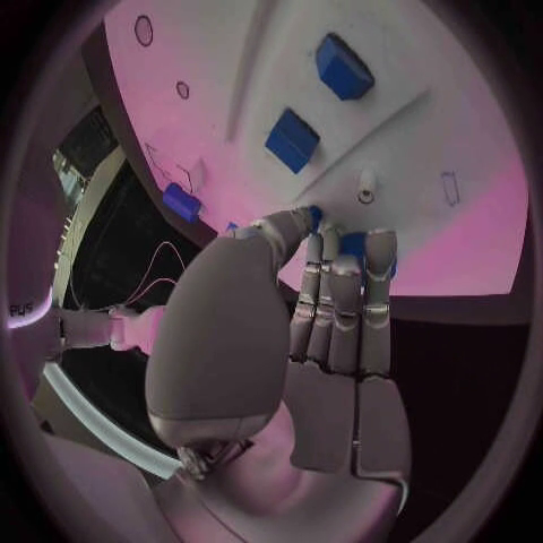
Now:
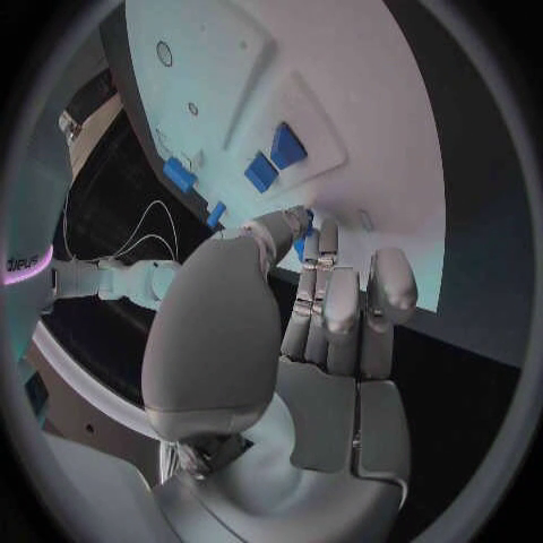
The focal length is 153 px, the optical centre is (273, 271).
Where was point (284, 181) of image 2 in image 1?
[329, 150]
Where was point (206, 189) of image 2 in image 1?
[213, 213]
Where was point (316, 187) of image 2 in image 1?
[376, 152]
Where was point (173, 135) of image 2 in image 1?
[166, 146]
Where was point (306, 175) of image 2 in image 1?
[368, 127]
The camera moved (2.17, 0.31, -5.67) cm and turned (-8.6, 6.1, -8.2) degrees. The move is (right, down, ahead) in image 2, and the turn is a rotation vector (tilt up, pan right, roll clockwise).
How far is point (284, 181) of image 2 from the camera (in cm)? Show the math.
Same point in image 1: (329, 150)
Lens distortion: too large to triangulate
Depth by eye ≈ 12.3 cm
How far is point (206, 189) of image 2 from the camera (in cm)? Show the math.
Same point in image 1: (213, 213)
Lens distortion: too large to triangulate
Depth by eye ≈ 26.3 cm
